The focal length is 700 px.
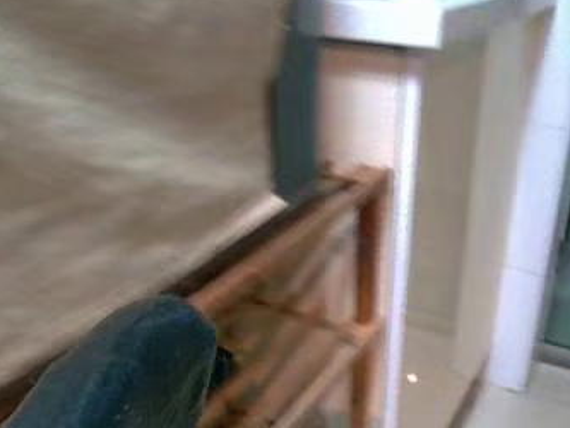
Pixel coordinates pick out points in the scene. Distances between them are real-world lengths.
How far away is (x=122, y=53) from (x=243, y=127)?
0.127 m

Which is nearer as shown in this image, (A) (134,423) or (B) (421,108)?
(A) (134,423)

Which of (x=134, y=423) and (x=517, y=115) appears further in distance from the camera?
(x=517, y=115)

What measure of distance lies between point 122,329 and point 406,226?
0.677m

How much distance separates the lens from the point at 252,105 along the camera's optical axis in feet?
1.636

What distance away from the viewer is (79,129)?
36.7cm

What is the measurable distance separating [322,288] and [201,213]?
348 mm

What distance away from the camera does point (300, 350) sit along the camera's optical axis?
2.447 ft

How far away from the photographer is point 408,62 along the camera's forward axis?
0.680 m

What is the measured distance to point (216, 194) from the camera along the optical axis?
1.558 ft

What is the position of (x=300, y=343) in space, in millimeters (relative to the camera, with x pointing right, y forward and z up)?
(18, 757, -142)

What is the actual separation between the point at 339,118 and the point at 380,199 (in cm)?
9.4

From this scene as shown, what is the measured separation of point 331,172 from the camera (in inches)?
27.88

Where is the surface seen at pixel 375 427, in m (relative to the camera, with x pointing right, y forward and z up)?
(0.112, 0.837, -0.265)

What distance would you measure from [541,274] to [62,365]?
45.72 inches

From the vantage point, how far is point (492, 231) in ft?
3.385

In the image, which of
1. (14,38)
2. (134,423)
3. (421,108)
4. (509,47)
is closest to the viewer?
(134,423)

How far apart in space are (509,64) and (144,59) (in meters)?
0.656

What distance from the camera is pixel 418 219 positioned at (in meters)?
0.761

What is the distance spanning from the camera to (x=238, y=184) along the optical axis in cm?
49.9

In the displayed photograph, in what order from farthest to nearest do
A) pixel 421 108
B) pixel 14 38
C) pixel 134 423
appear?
1. pixel 421 108
2. pixel 14 38
3. pixel 134 423

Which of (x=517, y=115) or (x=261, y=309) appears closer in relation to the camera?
(x=261, y=309)

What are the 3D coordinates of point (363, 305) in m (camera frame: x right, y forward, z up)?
(0.089, 0.770, -0.103)
